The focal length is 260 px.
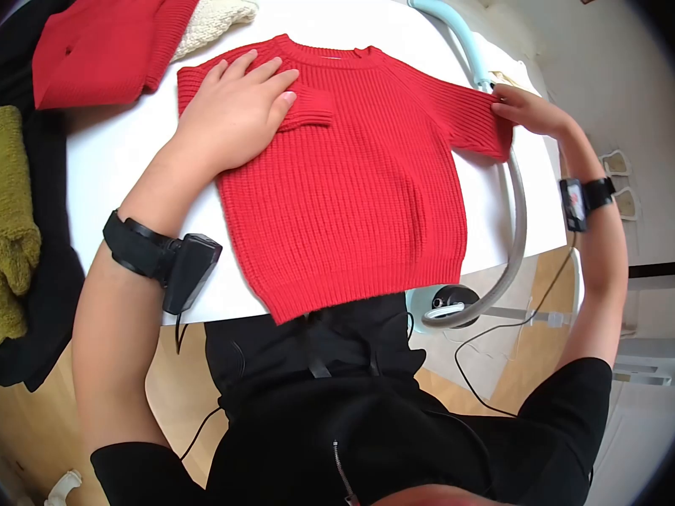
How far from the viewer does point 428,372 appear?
1.146 meters

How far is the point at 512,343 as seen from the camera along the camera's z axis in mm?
1357

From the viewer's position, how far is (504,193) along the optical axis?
385mm

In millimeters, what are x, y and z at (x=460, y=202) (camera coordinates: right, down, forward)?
(167, -69, 318)

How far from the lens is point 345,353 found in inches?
16.05

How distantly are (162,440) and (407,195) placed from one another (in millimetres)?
370

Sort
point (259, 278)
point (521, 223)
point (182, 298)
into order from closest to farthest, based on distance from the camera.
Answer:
1. point (182, 298)
2. point (259, 278)
3. point (521, 223)

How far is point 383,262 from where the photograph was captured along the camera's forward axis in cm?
27.5

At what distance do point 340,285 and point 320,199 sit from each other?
0.088 meters

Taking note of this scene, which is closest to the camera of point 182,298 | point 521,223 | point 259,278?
point 182,298

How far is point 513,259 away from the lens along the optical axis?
0.360 m

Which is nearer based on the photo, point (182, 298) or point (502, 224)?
point (182, 298)

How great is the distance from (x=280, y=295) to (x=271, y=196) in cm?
9.5

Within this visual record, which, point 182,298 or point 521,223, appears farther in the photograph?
point 521,223

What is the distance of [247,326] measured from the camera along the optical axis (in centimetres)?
40.5

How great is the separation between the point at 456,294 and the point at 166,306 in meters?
1.035

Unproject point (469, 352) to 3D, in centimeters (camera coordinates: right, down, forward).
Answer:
(70.8, 52.2, 117.6)

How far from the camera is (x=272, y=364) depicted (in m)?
0.379

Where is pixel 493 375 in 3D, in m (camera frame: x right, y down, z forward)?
(1.014, 0.779, 1.303)

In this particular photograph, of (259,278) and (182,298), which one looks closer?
(182,298)

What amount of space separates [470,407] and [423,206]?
1.550 meters

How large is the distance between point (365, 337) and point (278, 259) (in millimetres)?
246

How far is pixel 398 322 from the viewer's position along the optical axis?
49.2 cm
